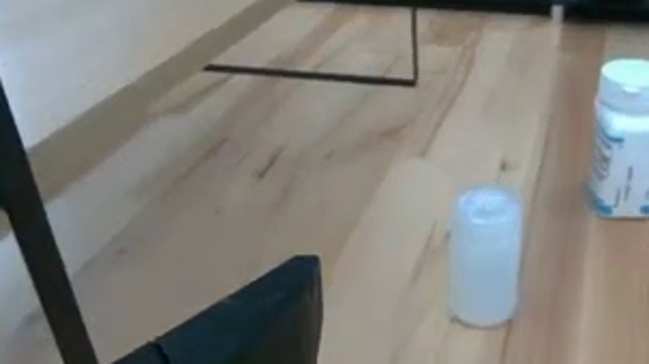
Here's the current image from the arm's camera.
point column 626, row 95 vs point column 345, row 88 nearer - Point column 626, row 95.
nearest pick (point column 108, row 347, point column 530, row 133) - Point column 108, row 347.
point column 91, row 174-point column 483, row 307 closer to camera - Point column 483, row 307.
